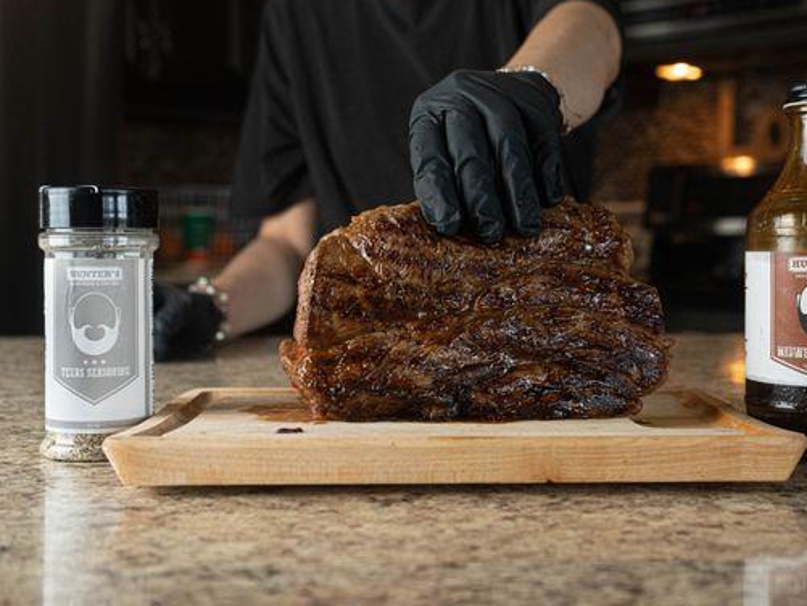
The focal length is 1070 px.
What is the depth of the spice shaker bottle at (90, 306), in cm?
81.0
